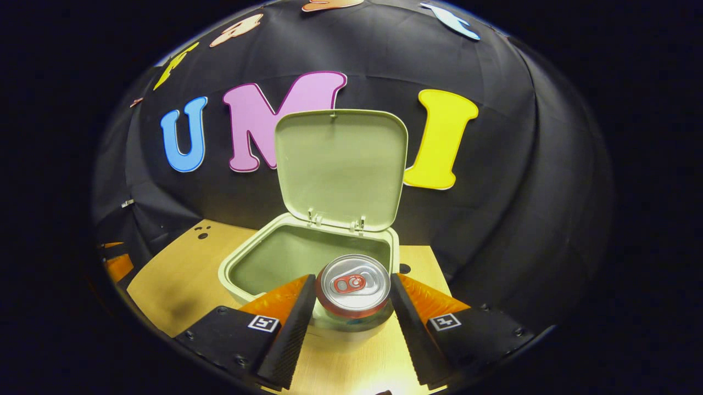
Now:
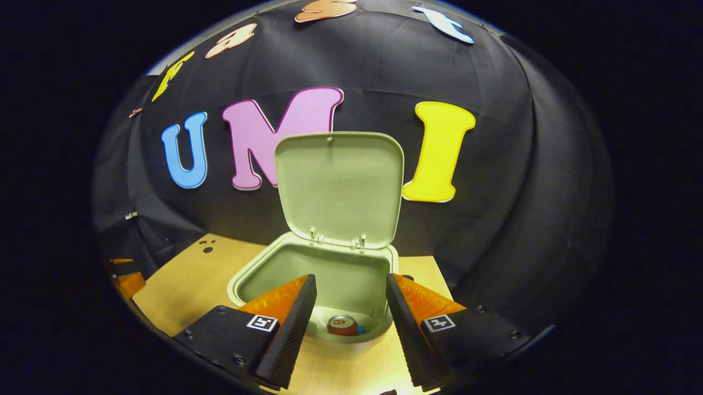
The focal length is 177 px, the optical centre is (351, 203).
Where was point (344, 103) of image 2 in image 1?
[346, 88]
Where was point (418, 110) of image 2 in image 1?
[422, 97]
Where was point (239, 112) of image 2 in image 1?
[240, 95]
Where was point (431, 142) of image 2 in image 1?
[433, 129]
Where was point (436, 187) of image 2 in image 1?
[437, 174]
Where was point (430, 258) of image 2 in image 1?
[427, 248]
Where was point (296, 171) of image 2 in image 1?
[296, 149]
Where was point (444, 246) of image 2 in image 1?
[442, 236]
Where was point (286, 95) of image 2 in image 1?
[289, 78]
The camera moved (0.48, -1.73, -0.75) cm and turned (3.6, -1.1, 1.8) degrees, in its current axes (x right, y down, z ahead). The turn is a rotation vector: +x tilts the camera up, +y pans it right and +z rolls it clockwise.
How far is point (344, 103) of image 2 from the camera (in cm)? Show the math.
In image 1: (346, 88)
Lens distortion: too large to triangulate
Depth by eye ≈ 34.0 cm
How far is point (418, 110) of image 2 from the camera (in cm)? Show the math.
In image 1: (422, 97)
Lens distortion: too large to triangulate
Depth by eye ≈ 32.7 cm
